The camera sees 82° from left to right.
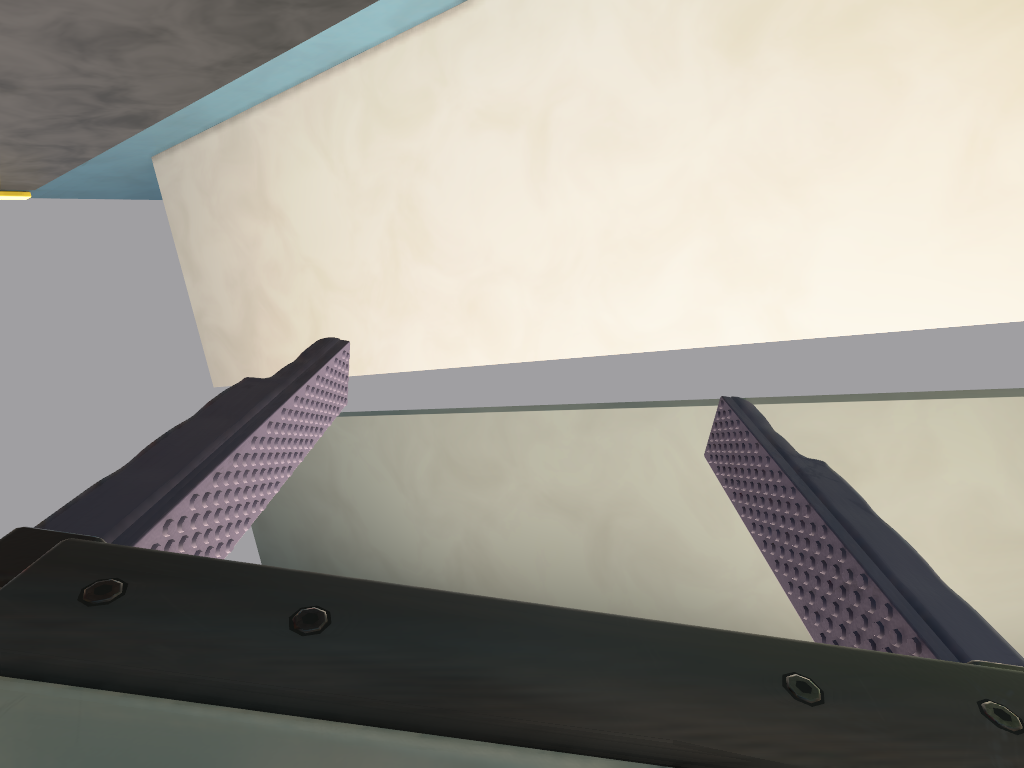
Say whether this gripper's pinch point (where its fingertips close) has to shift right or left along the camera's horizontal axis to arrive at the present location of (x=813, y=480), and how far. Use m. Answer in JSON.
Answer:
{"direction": "right", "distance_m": 0.069}

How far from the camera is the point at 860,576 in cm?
11.6

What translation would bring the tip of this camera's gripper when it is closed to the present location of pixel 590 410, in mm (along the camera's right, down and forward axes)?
(333, 109, 2348)

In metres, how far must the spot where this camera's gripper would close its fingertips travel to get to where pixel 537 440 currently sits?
2.544

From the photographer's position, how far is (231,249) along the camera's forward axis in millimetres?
3533

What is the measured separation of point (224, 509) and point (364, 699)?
78 millimetres

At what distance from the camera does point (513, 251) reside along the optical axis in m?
2.559

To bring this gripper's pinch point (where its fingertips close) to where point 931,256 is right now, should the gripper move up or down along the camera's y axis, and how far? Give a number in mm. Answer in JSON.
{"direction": "up", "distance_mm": 398}

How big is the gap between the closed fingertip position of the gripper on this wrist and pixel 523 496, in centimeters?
270.6

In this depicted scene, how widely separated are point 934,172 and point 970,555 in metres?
1.246

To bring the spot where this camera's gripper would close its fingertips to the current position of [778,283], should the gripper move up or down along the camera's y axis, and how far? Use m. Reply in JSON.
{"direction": "up", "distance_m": 0.356}

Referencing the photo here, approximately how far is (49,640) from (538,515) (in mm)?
2850

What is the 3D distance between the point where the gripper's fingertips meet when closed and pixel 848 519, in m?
0.105

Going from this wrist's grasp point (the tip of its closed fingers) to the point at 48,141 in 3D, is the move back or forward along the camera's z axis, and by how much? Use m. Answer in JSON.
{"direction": "forward", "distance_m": 0.434}

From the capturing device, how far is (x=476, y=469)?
9.744 feet

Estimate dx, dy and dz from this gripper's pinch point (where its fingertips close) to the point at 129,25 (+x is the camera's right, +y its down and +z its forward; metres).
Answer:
(-0.290, -0.271, 0.228)

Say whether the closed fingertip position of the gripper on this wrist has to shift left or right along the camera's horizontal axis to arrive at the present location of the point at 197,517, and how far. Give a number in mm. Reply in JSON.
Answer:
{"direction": "left", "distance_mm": 66}

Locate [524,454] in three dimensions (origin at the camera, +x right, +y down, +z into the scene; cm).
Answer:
(5.9, 33.4, 279.4)

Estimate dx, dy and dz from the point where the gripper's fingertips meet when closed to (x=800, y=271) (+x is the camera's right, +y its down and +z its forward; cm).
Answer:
(97.7, -38.9, 180.3)

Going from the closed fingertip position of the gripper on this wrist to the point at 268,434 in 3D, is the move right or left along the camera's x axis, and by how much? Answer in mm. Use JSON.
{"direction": "left", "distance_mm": 65}
